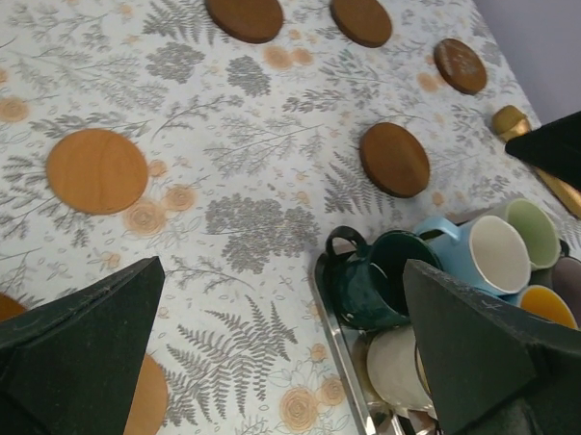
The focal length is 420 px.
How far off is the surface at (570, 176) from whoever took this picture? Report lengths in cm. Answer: 30.0 cm
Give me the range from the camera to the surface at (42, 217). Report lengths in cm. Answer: 36.5 cm
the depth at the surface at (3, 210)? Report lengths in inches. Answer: 13.9 in
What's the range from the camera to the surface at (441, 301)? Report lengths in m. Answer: 0.115 m
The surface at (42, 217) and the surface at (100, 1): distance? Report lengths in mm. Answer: 270 mm
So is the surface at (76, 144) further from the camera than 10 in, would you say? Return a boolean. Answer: true
